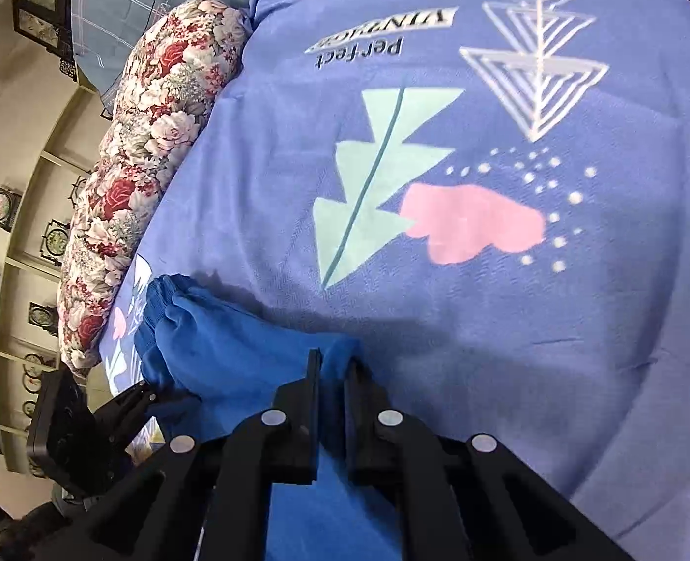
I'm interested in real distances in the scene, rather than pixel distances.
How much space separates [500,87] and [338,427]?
0.685ft

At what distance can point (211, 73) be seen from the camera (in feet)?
1.32

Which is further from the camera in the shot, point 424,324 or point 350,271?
point 350,271

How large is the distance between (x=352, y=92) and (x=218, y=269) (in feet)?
0.67

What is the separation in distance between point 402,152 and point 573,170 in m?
0.11

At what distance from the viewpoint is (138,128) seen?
388 mm

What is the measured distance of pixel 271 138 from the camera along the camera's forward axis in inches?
11.00

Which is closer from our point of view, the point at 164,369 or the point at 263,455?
the point at 263,455

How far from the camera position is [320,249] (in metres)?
0.20

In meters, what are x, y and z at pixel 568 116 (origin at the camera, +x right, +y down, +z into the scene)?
(0.127, -0.092, 0.117)

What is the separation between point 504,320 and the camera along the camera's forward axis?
4.99 inches

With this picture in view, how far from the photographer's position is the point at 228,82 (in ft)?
1.45

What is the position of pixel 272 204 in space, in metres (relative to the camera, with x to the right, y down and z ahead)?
(-0.062, -0.066, 0.252)

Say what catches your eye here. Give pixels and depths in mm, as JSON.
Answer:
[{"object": "floral pillow", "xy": [153, 124], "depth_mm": 389}]

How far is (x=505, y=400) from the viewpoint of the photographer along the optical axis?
0.380ft

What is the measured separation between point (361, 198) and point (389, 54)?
0.431 ft

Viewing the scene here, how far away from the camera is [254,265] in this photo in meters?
0.24

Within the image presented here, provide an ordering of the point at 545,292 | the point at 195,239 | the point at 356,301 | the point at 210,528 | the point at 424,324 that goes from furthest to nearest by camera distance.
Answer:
the point at 195,239, the point at 356,301, the point at 424,324, the point at 545,292, the point at 210,528
